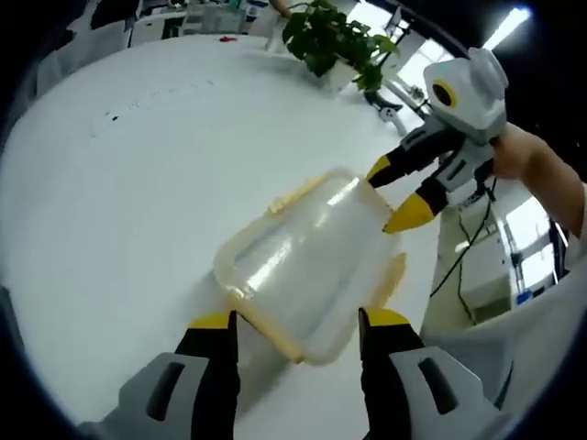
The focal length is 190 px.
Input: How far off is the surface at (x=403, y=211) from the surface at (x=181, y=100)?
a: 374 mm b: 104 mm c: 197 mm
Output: a
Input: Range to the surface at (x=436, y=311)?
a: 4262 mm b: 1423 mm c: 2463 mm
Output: b
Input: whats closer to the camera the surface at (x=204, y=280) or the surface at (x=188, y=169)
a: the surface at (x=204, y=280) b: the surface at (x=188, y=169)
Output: a
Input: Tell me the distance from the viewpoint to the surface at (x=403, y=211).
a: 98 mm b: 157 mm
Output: b
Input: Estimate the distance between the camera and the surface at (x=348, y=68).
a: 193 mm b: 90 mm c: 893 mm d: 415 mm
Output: d
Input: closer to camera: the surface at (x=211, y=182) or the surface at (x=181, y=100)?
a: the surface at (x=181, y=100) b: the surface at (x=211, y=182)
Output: b
